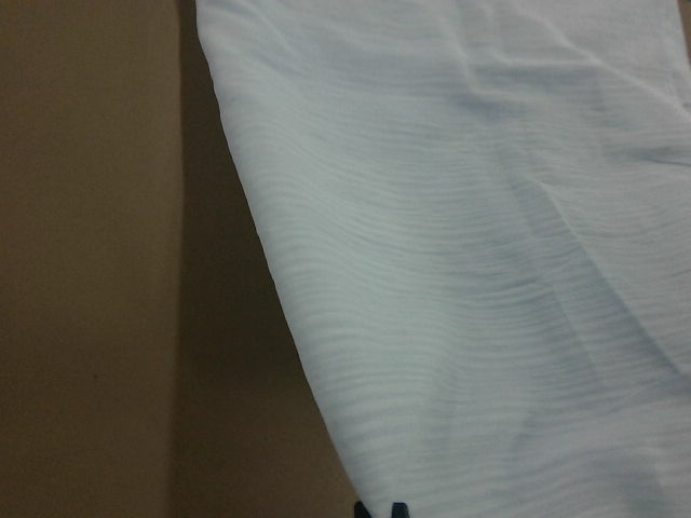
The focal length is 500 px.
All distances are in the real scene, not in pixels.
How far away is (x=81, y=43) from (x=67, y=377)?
0.526 ft

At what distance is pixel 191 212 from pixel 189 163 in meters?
0.025

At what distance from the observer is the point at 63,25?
245mm

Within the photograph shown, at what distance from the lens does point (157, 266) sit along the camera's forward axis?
0.238 metres

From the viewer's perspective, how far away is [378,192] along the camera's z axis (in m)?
0.264

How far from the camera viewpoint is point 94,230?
0.766ft

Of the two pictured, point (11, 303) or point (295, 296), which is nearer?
point (295, 296)

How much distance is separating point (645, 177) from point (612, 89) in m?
0.062

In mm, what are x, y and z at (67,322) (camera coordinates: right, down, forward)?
(-125, 27, 224)

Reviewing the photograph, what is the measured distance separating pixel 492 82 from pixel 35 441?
300 millimetres

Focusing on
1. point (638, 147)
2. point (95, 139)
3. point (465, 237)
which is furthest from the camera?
point (638, 147)

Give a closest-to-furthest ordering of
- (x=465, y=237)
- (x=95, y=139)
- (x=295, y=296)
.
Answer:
1. (x=295, y=296)
2. (x=95, y=139)
3. (x=465, y=237)

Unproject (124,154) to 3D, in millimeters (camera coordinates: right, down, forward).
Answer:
(-107, -52, 243)

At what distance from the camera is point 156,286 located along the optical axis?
23.7 centimetres

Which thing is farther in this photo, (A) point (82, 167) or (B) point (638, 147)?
(B) point (638, 147)

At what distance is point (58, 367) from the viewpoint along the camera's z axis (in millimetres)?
220

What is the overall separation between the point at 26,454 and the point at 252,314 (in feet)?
0.364

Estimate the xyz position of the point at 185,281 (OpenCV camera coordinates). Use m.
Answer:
(-0.077, 0.009, 0.240)

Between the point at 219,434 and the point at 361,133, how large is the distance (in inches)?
6.67

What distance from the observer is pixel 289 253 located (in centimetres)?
21.1

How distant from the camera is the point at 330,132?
0.267 m

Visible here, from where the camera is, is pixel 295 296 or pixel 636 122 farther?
pixel 636 122

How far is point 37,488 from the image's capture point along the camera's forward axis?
211 millimetres
